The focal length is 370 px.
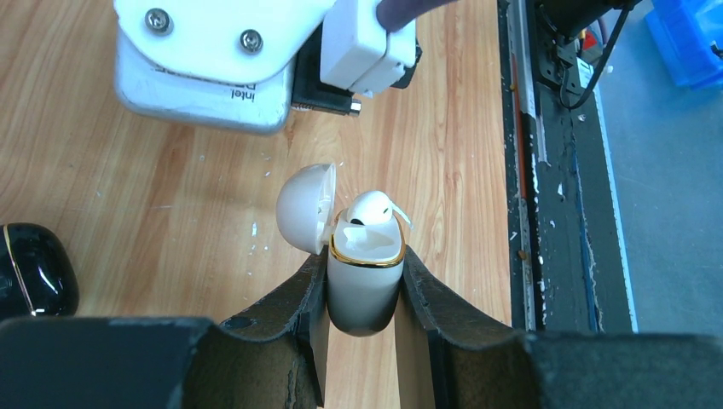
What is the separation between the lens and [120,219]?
19.7 cm

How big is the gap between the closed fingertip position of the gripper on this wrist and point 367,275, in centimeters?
5.1

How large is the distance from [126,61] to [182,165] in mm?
145

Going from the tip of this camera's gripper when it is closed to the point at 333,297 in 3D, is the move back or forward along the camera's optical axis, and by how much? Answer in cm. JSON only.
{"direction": "back", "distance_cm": 4.6}

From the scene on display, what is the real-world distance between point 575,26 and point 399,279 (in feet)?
1.500

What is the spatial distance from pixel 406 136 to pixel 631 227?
294 millimetres

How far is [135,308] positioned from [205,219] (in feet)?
0.190

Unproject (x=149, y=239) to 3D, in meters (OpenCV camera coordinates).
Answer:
(-0.120, 0.017, 0.200)

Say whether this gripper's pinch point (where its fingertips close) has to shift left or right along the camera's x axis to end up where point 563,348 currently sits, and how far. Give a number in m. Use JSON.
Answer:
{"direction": "right", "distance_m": 0.020}

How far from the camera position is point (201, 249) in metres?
0.211

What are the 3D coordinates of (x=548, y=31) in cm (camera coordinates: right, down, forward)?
(21.4, -21.0, 43.4)

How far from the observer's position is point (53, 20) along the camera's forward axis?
0.209 metres

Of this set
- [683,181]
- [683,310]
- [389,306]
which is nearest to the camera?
[389,306]

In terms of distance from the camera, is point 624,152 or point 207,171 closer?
point 207,171

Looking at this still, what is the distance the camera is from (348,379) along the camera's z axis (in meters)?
0.226

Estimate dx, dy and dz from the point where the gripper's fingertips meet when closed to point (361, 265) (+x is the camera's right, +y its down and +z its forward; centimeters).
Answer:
(0.0, -0.2, -5.2)

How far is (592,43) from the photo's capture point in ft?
1.583

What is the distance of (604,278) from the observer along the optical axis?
360mm

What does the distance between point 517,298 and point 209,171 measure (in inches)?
10.39

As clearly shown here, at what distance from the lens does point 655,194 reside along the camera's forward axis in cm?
45.2

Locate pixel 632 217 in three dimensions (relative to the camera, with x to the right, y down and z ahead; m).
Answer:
(0.299, 0.011, 0.413)

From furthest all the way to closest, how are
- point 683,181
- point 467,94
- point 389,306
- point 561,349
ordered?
point 683,181
point 467,94
point 389,306
point 561,349

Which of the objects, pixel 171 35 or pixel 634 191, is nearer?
pixel 171 35

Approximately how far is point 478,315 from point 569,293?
0.996 ft

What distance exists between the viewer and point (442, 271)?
28.0 centimetres

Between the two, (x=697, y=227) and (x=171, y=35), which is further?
(x=697, y=227)

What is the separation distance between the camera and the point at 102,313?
182mm
